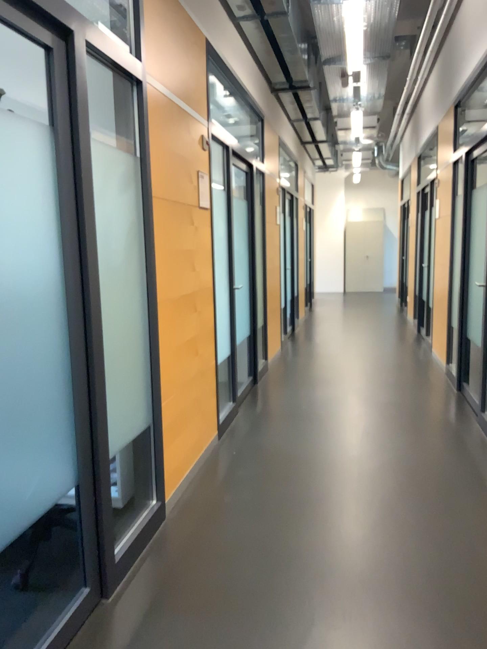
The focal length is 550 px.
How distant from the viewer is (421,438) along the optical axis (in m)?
3.71

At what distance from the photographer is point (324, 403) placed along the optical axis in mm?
4566

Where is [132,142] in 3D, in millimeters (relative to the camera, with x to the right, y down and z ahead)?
(-506, -813, 2455)

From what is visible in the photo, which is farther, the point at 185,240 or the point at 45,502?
the point at 185,240

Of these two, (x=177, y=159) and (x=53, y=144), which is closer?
(x=53, y=144)

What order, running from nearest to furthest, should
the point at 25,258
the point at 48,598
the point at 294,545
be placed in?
the point at 25,258, the point at 48,598, the point at 294,545

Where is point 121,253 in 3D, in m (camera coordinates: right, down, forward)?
(-0.54, -0.31, 2.42)

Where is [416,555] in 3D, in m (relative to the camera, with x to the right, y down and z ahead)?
(0.74, 1.00, 2.35)

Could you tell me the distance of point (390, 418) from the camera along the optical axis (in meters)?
4.14

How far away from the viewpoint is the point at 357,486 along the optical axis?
3.01m

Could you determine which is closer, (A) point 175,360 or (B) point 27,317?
(B) point 27,317

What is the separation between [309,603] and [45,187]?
69.4 inches

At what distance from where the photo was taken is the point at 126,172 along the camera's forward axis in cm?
245

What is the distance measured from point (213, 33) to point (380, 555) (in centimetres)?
318

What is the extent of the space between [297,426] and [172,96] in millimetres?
2401

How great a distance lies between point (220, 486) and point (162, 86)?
2.13m

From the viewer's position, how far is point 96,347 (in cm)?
199

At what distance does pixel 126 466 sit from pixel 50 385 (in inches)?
45.0

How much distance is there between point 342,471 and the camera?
126 inches

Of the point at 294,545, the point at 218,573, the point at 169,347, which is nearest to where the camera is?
the point at 218,573

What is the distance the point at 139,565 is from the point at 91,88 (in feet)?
6.31

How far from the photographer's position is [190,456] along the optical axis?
3230 millimetres

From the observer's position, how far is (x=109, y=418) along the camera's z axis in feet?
7.58
